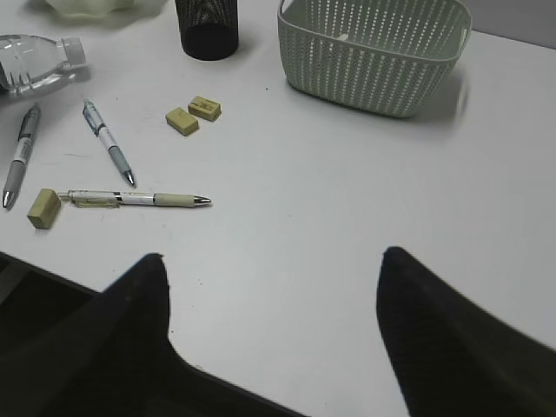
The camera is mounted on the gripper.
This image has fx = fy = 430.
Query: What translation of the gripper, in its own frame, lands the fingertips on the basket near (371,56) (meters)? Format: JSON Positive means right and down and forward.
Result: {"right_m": 0.107, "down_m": -0.018, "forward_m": 0.364}
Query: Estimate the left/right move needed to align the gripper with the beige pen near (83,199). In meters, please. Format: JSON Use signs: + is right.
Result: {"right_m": -0.179}
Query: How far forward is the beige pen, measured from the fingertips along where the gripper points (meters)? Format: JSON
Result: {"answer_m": 0.278}
